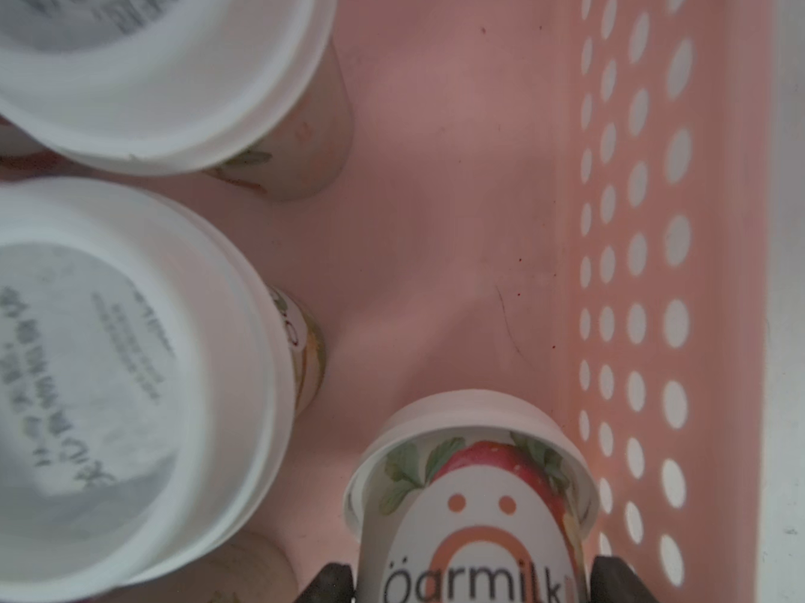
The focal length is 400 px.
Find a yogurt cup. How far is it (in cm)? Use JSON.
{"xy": [470, 499], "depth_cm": 8.0}
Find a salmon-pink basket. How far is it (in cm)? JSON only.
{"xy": [526, 249], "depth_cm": 14.7}
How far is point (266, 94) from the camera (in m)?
0.07
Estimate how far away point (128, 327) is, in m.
0.07
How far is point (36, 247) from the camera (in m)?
0.07
